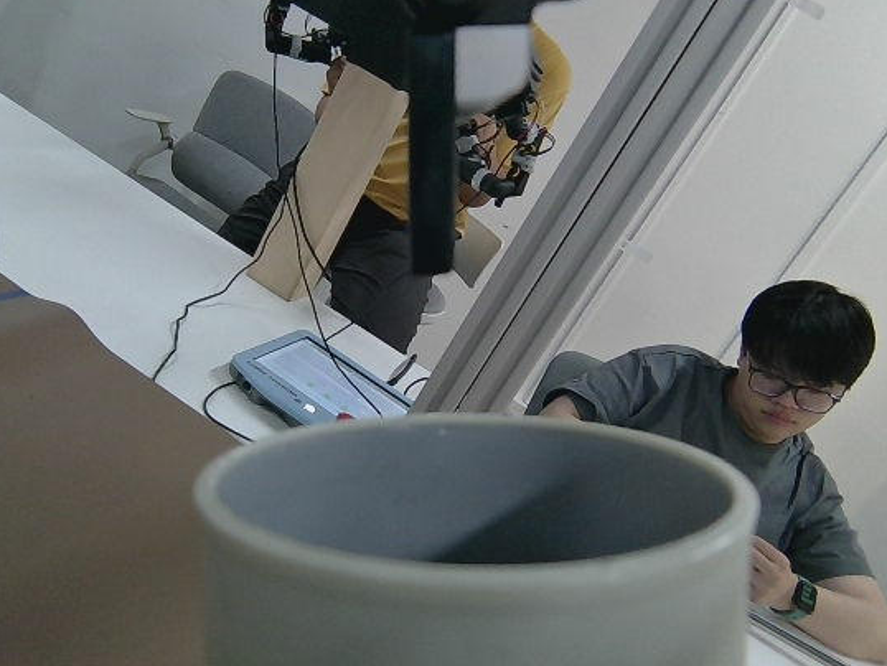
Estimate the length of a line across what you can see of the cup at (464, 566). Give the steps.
Actual span ~ 7.0 cm
Endpoints: (208, 566), (746, 566)
Apparent span = 746 - 208 = 538 px
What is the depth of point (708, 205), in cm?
230.2
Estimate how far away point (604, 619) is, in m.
0.084
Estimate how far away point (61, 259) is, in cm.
103.2
